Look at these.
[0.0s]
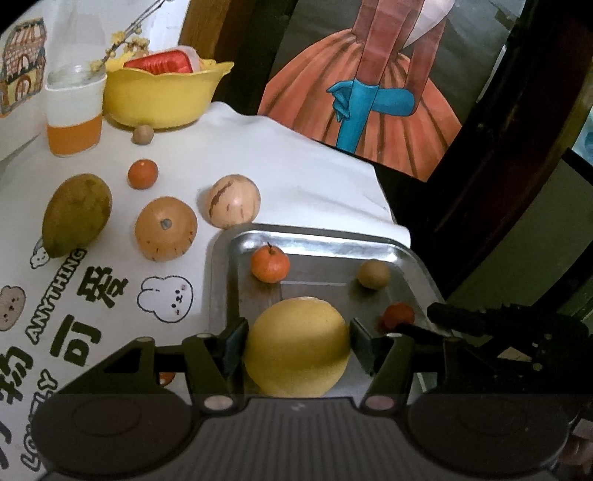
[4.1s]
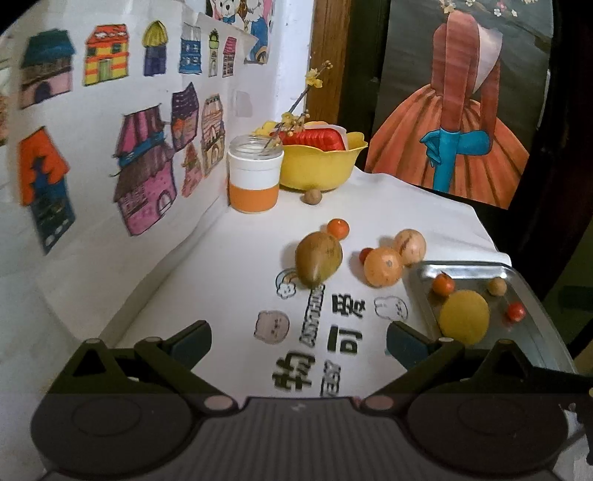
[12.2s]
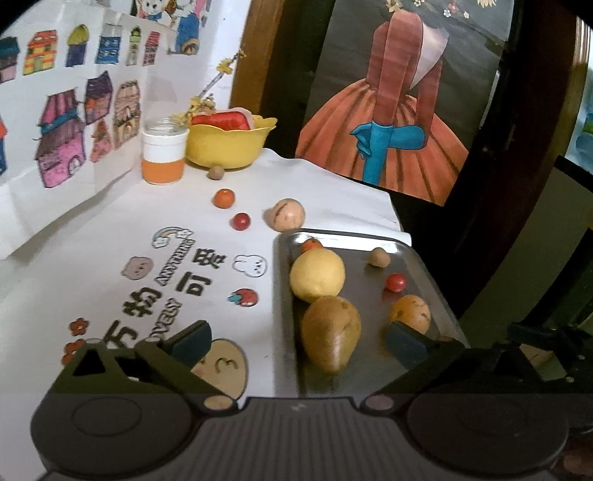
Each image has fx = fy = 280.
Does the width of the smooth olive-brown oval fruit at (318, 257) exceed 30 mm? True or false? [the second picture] True.
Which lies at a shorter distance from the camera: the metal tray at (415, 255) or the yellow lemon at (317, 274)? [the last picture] The yellow lemon.
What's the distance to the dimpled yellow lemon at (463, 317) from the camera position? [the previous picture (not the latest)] 229 mm.
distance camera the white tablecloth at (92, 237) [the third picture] 282 mm.
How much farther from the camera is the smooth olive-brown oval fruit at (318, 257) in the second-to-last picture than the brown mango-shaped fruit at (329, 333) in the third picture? 72 mm.
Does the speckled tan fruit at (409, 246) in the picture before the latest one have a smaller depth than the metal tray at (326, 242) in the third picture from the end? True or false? False.
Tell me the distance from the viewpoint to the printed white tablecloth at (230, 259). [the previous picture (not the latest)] 330 mm.
